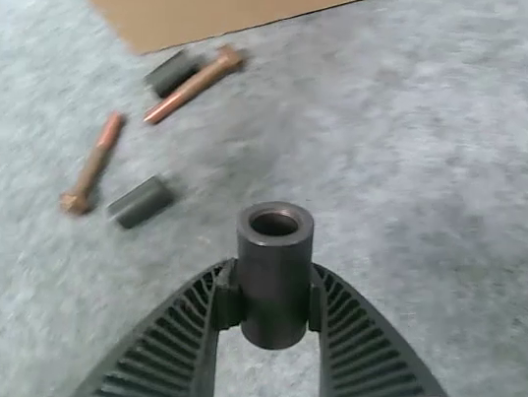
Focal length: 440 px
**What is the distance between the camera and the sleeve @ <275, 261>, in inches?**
~4.2 in

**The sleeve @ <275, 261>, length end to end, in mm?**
~40 mm

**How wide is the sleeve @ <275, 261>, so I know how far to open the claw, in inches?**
~0.8 in

